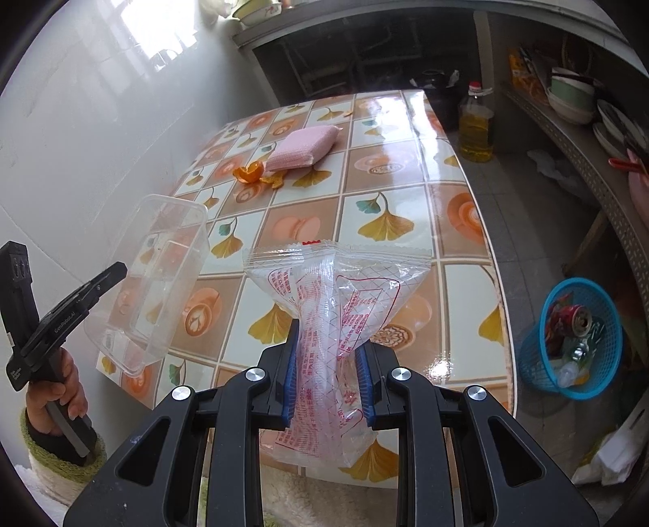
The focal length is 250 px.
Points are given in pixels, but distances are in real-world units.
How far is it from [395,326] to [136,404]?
13.18 inches

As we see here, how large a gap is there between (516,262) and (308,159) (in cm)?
68.1

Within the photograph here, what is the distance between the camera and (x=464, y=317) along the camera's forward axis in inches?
6.35

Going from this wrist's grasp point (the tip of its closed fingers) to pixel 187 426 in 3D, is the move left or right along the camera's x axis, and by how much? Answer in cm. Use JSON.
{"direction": "left", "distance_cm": 4.1}

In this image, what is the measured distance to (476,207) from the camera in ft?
0.690

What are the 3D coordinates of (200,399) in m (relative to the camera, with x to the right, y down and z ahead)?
(-0.043, 0.044, 0.066)

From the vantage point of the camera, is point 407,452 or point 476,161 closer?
point 407,452

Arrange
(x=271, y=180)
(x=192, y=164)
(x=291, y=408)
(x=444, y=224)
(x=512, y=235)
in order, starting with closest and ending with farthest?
(x=291, y=408) → (x=444, y=224) → (x=271, y=180) → (x=192, y=164) → (x=512, y=235)

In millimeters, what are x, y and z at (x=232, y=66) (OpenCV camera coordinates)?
(-404, -829, 718)

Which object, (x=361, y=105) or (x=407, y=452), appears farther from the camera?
(x=361, y=105)

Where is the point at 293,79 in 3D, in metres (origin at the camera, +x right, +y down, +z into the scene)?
(-0.224, -1.134, 1.174)

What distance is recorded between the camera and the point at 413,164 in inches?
10.53

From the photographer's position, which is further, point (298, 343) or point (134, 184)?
point (134, 184)

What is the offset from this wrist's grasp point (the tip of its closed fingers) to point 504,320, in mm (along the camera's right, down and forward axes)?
(128, 3, 21)

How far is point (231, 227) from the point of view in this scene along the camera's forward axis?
315 millimetres

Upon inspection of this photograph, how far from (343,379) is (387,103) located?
45.8 cm

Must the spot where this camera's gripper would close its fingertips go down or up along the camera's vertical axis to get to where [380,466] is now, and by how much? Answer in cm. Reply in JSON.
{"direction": "down", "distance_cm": 9.8}

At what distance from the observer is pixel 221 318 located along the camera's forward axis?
23.7cm

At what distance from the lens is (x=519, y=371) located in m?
0.455

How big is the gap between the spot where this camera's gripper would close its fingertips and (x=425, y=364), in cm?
7.4

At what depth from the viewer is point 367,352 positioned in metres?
0.091

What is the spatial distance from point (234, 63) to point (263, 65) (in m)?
0.204

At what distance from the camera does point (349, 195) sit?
272 mm

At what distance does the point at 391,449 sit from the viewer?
130 millimetres

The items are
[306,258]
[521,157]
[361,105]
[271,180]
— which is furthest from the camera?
[521,157]

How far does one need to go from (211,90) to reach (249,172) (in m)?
0.631

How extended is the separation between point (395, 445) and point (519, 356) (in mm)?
573
